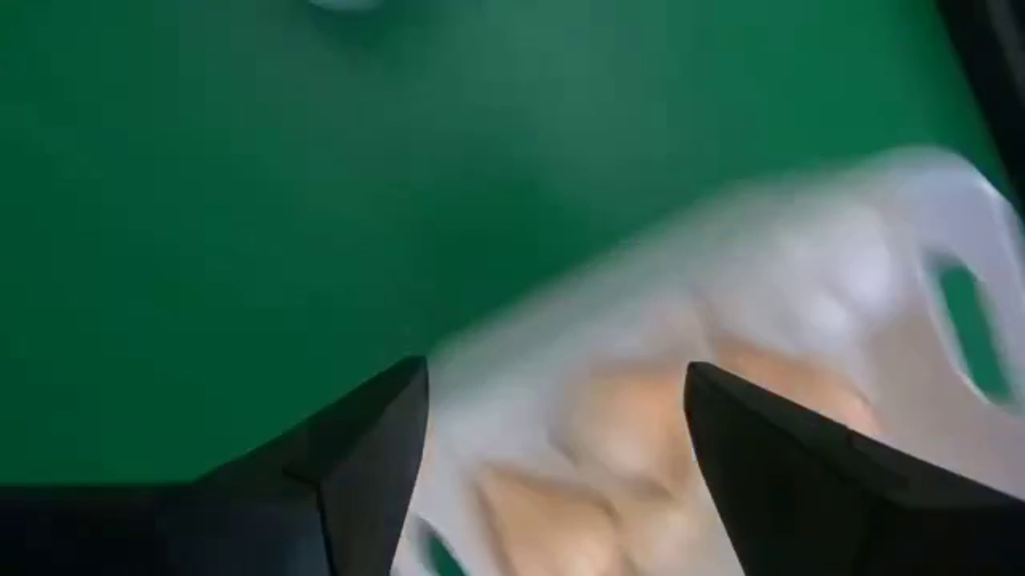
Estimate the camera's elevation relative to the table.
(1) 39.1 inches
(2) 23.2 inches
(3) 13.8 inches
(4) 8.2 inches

4

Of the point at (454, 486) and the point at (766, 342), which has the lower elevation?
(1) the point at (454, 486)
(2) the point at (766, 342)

1

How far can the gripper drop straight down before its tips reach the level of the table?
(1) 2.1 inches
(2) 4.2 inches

2

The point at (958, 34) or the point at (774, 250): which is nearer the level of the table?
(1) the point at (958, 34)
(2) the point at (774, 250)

1

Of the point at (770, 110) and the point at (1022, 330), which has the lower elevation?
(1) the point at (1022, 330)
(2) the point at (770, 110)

2

